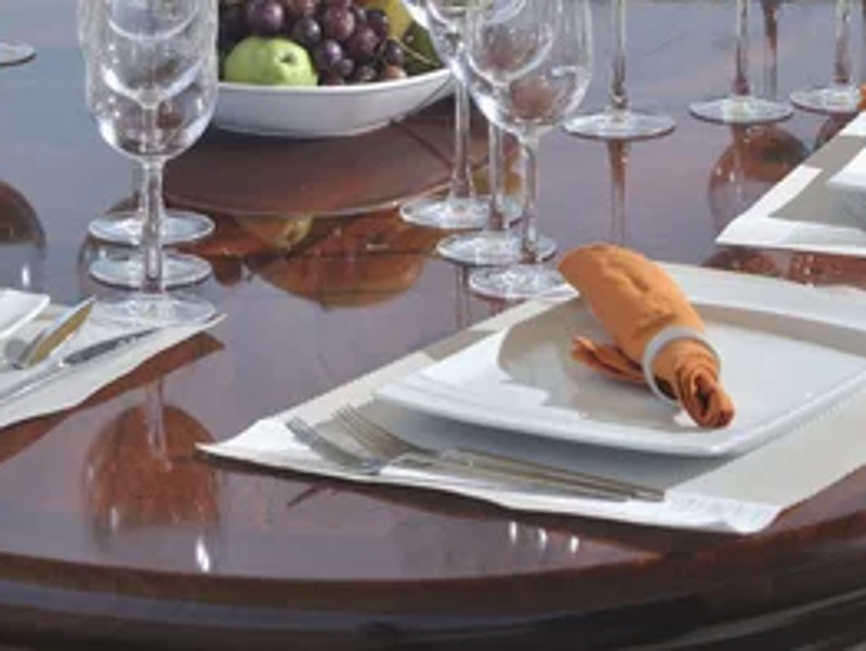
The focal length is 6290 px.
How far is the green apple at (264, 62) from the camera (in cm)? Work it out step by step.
Opposite edges: (221, 70), (317, 73)
Actual size ≈ 5.0 cm
Apparent size = √((317 - 221)² + (73 - 70)²) = 96 px
Distance = focal length · actual size / apparent size = 6290 · 5.0 / 96 = 327.6 cm
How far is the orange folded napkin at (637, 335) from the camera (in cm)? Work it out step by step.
Opposite edges: (566, 254), (727, 426)
Actual size ≈ 10.9 cm
Apparent size = √((727 - 566)² + (426 - 254)²) = 236 px
Distance = focal length · actual size / apparent size = 6290 · 10.9 / 236 = 290.5 cm
